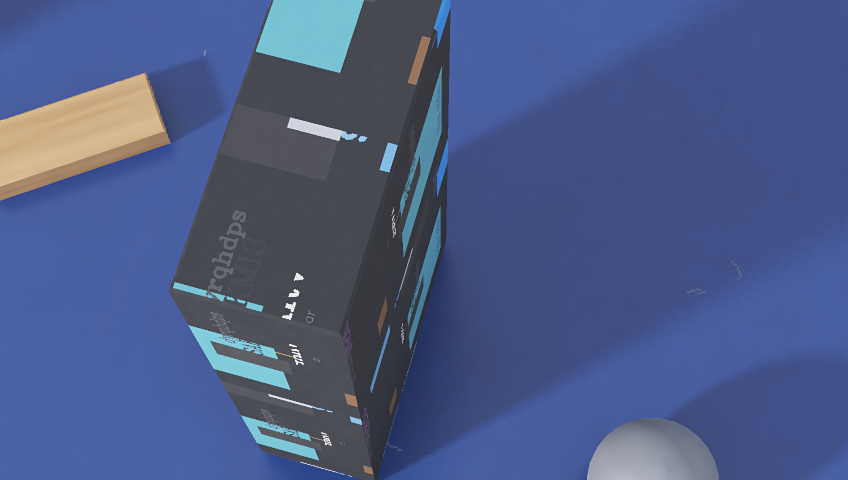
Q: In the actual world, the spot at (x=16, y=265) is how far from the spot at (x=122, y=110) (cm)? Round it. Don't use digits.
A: Six centimetres.
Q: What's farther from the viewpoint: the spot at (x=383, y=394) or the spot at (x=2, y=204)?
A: The spot at (x=2, y=204).
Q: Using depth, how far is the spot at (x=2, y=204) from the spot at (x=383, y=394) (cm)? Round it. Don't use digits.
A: Sixteen centimetres.
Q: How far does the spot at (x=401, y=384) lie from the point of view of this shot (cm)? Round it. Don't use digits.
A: Forty-seven centimetres.
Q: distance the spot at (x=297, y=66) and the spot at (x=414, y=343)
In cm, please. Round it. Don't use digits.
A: Seventeen centimetres.
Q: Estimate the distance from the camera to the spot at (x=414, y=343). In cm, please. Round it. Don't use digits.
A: Forty-eight centimetres.
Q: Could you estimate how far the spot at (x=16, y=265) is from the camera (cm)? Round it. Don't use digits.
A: Fifty centimetres.
